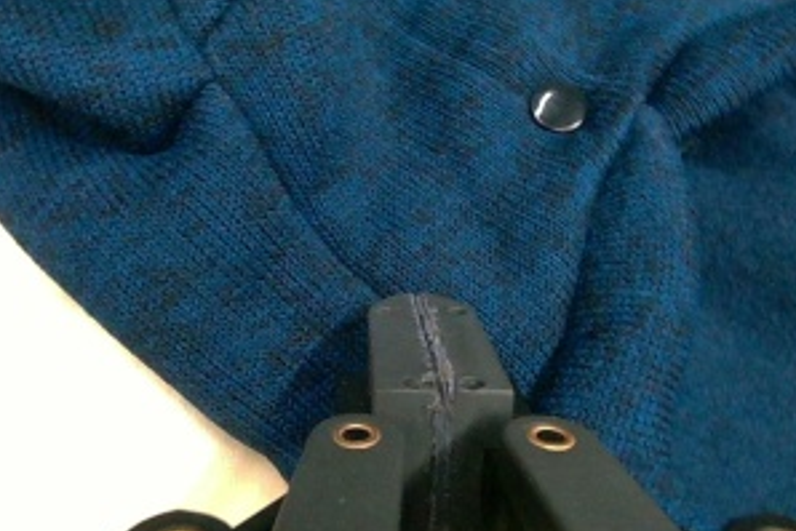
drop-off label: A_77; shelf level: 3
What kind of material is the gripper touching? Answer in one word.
Fabric

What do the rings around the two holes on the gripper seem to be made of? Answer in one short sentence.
They seem to be made of a copper- or brass-coloured metal.

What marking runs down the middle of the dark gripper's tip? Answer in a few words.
A rough, greyish line

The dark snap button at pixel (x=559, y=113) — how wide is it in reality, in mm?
16 mm.

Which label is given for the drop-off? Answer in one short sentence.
The drop-off label is A_77.

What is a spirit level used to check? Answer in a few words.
Whether a surface is level

